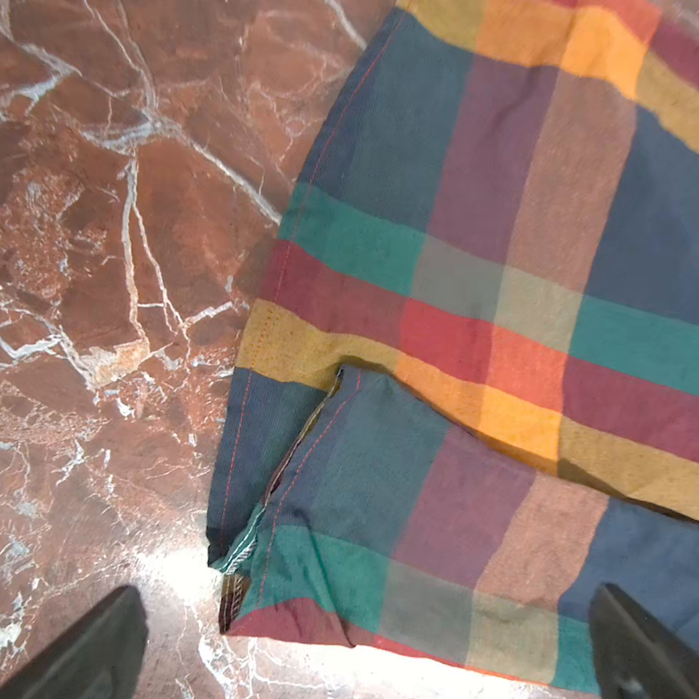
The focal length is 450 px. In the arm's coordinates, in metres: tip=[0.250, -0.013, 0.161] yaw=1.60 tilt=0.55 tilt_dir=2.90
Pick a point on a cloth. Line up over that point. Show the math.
Cloth: at (626, 345)
Where the gripper would land: (317, 476)
Offset right in the picture ≈ 0.179 m
Offset up in the picture ≈ 0.067 m
Picture right, in the arm's axes = (cos(yaw), sin(yaw)) = (cos(1.60), sin(1.60)) = (-0.029, 1.000)
Picture up, in the arm's axes = (-sin(yaw), cos(yaw)) = (-1.000, -0.029)
Move = offset right × picture right + offset up × picture up = 0.179 × (-0.029, 1.000) + 0.067 × (-1.000, -0.029) = (-0.072, 0.177) m
Goal = tip + move = (0.250, -0.013) + (-0.072, 0.177) = (0.178, 0.164) m
Length of the move = √((-0.072)² + 0.177²) = 0.191 m
Already lined up (within 0.02 m)? 0.191 ≥ 0.02, so no
